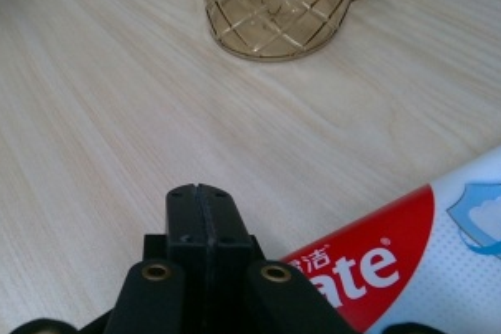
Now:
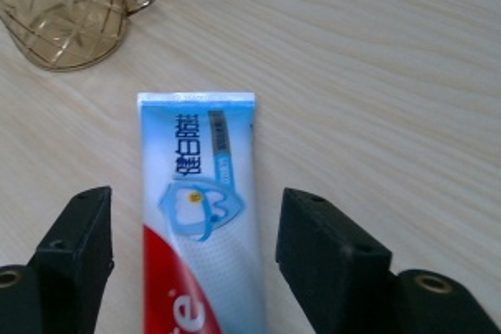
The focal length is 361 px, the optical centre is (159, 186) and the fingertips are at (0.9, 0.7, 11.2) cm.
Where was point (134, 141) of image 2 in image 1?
[365, 157]
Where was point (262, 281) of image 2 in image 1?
out of view
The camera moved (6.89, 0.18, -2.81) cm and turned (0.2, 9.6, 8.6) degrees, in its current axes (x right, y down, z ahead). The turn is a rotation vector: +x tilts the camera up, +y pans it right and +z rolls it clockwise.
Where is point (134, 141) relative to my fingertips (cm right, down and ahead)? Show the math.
In image 1: (365, 157)
Lens distortion: small
With the camera's turn undone = (365, 157) rotated by (-0.2, -9.6, -8.6) degrees = (285, 136)
Parallax in x = 285 - 134 = 151 px
Pixels from centre = 285 - 159 = 126 px
Depth = (focal length * move right - pixels from centre * move ahead) / parallax = (361 * 6.89 - 126 * (-2.81)) / 151 = (2487.29 - (-354.06)) / 151 = 2841.35 / 151 = 18.8 cm
Right of the camera = (x - centre x) * depth / focal length = (134 - 159) * 18.8 / 361 = -1.3 cm
Down from the camera = (y - centre y) * depth / focal length = (141 - 186) * 18.8 / 361 = -2.3 cm
From the fingertips = (right, down, depth) - fingertips = (-1.3, -2.3, 18.8) - (0.9, 0.7, 11.2) = (-2.2, -3.0, 7.6) cm
Would closing now pinch that exact spot? no
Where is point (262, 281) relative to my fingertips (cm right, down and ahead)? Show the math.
In image 1: out of view, so can't triangulate
Estimated depth ≈ 13.0 cm
Right of the camera = (x - centre x) * depth / focal length = (262 - 159) * 13.0 / 361 = 3.7 cm
Down from the camera = (y - centre y) * depth / focal length = (281 - 186) * 13.0 / 361 = 3.4 cm
From the fingertips = (right, down, depth) - fingertips = (3.7, 3.4, 13.0) - (0.9, 0.7, 11.2) = (2.8, 2.7, 1.8) cm
Would closing now pinch that exact spot? no
